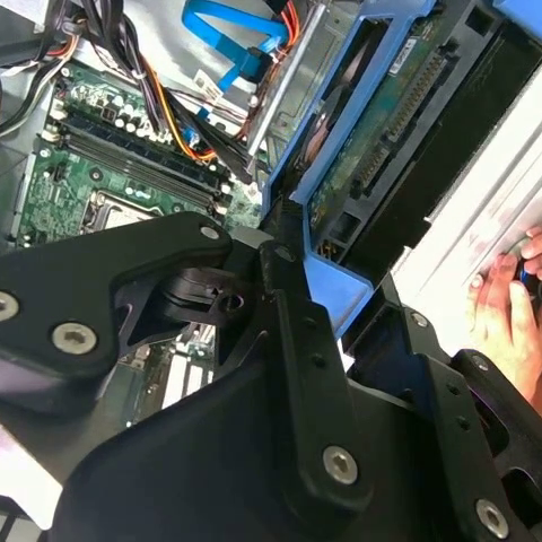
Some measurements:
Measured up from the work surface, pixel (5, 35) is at 109mm.
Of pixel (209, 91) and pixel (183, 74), pixel (183, 74) is lower.
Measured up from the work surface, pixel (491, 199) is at 0mm.
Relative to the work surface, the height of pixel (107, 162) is 19mm.
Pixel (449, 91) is 304mm above the work surface.
